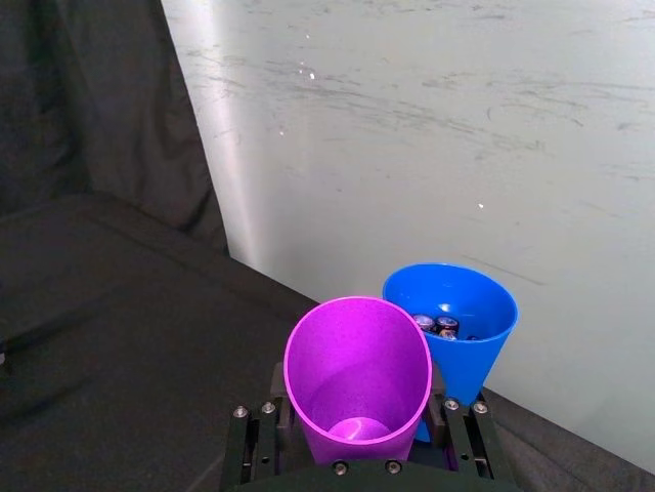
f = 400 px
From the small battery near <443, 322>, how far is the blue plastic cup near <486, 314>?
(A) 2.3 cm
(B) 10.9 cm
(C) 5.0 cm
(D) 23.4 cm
(A)
